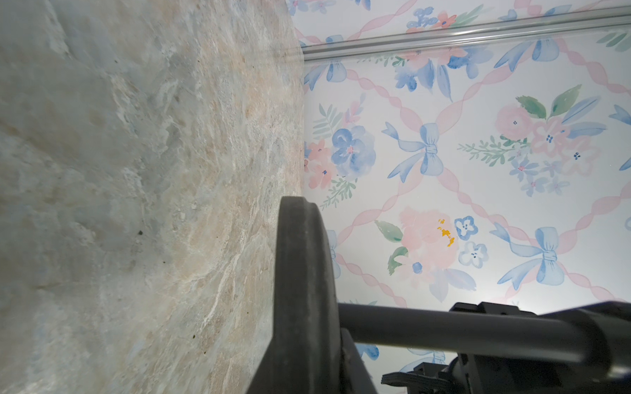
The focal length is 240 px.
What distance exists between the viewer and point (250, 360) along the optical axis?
31.8cm

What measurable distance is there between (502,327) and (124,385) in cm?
21.7

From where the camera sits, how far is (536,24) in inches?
25.86

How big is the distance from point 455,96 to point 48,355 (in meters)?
0.87

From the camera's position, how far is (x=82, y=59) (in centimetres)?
12.4

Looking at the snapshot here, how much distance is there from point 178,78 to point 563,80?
94.0cm

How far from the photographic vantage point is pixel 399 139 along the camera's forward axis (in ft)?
2.35

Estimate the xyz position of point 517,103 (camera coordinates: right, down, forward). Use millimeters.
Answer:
(563, -244, 677)

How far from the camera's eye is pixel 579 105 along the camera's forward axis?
657mm

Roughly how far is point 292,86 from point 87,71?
0.48 meters

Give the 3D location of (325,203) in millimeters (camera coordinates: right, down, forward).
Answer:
(30, 21, 727)

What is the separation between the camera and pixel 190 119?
20.9 cm

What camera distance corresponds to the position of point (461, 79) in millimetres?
703

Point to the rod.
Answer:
(435, 328)

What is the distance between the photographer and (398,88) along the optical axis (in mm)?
727

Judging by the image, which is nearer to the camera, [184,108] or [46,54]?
[46,54]

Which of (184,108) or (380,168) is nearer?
(184,108)
